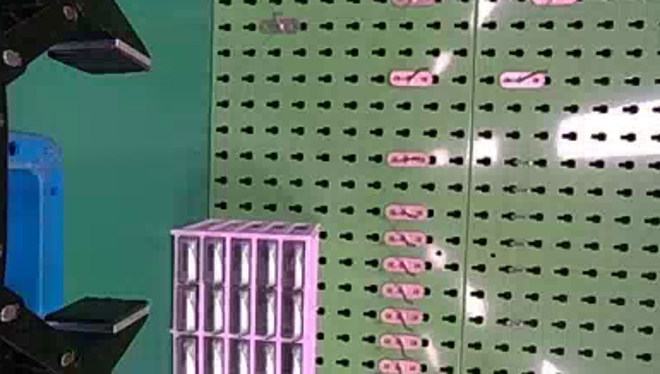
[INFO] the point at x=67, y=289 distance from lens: 35.8 cm.
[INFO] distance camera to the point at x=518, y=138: 71.5 cm.
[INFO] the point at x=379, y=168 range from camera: 70.3 cm.
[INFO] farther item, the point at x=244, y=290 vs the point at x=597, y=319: The point at x=597, y=319.
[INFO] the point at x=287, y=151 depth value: 71.1 cm.
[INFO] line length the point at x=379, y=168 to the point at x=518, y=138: 27.2 cm.
